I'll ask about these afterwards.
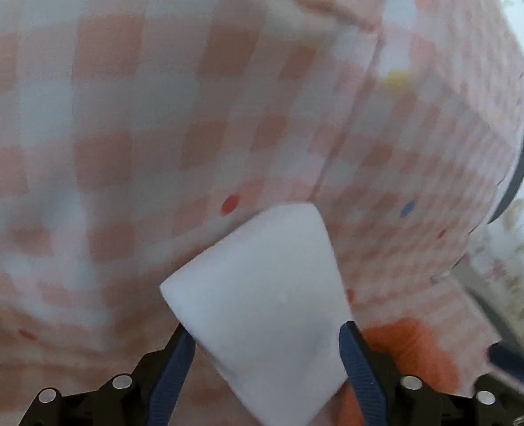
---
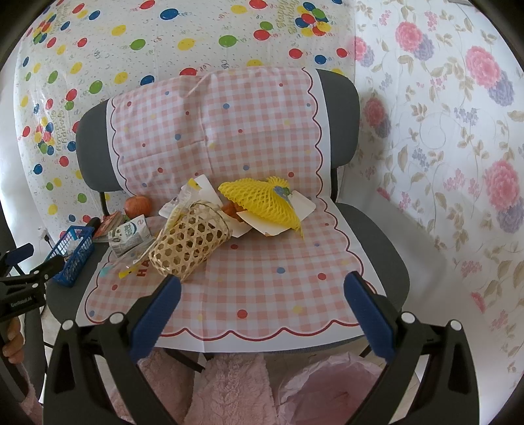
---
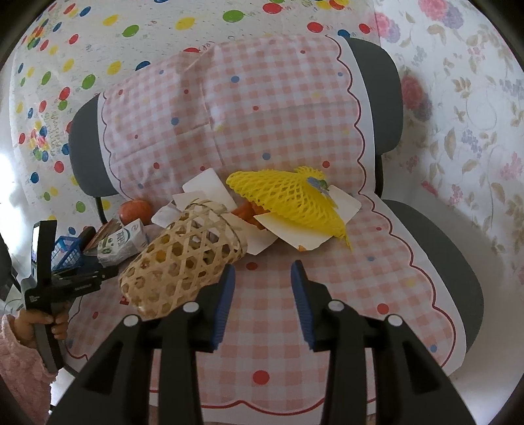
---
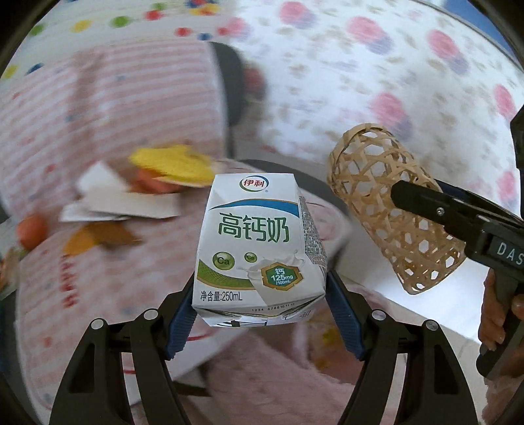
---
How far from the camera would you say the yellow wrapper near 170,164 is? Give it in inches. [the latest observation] 11.9
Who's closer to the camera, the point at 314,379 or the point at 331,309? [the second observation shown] point at 331,309
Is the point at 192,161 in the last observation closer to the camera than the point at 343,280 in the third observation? no
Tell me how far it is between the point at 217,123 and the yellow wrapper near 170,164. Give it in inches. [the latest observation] 8.9
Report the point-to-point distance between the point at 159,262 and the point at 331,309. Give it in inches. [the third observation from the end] 10.4
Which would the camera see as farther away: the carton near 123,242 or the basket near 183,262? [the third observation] carton
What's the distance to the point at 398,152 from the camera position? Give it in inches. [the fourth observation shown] 4.8
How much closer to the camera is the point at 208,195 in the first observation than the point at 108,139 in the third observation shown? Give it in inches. 9.3
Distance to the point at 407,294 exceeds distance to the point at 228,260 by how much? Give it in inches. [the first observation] 6.3
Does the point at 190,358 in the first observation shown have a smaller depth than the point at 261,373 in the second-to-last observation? yes
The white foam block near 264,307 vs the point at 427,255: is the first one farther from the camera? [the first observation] no
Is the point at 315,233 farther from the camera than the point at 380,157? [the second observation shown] no
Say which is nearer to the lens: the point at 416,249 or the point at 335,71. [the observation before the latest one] point at 416,249
